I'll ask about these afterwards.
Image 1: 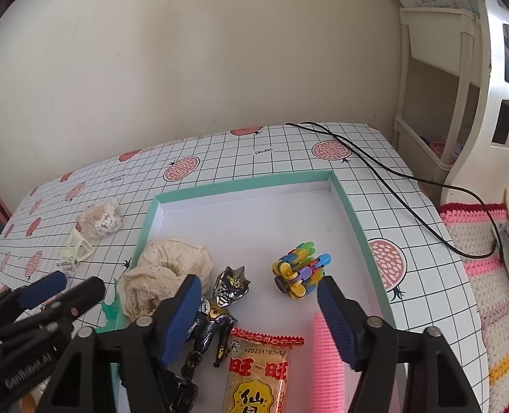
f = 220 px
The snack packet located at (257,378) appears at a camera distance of 11 cm.
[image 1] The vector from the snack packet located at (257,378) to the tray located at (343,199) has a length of 19 cm.
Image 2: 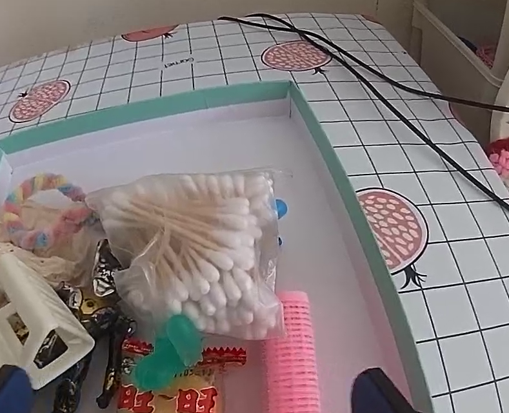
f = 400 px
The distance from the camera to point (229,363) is 16 cm.
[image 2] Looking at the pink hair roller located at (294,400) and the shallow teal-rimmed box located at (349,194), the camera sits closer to the pink hair roller.
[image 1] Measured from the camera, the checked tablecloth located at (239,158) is 35 cm away.
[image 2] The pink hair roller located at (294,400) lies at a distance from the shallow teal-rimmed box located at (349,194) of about 11 cm.
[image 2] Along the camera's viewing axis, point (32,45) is 46 cm out.
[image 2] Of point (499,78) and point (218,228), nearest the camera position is point (218,228).
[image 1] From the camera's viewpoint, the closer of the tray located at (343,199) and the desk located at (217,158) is the tray.
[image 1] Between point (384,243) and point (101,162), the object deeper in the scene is point (101,162).
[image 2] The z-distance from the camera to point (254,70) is 35 cm.
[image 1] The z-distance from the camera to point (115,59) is 35 cm.
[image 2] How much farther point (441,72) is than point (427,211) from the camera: 21 cm.
